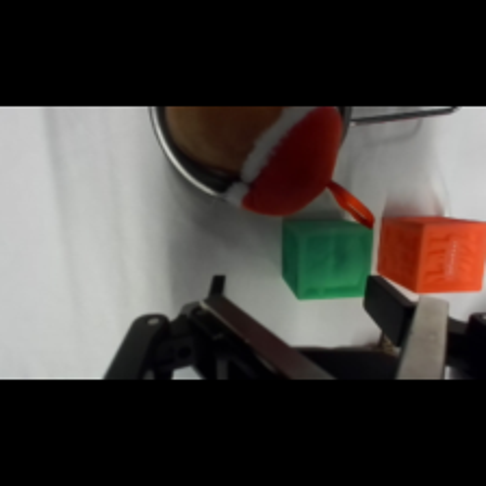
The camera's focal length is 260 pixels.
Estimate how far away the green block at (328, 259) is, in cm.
20.3
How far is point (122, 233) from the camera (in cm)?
22.3
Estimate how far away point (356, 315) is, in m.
0.25
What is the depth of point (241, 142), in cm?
14.5
